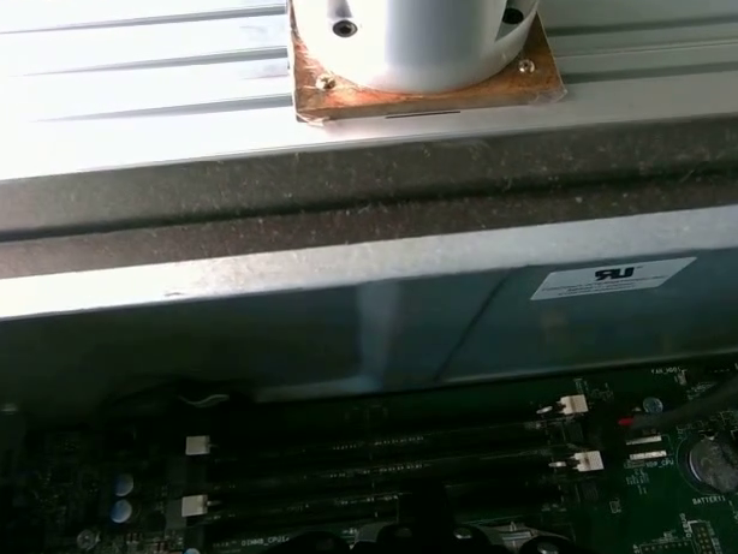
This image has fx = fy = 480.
Which has more distance from the camera: point (346, 409) or the case wall at (341, 314)?
Point (346, 409)
Need depth of point (676, 269) from the camera. Report lengths in cm.
Around 10.0 cm
What distance is point (207, 513) from the camera at in cm?
Around 17.2 cm
Depth estimate for point (374, 277), please. Report lengths in cm.
Around 5.7 cm
Does the camera see point (384, 367) from a shorter distance than point (440, 73)?
Yes
What's the range from the camera to point (602, 51) in cm?
Around 29.8 cm
How far apart are the case wall at (341, 314) and point (346, 409) in real space, point to point in cm?
Around 9.4 cm
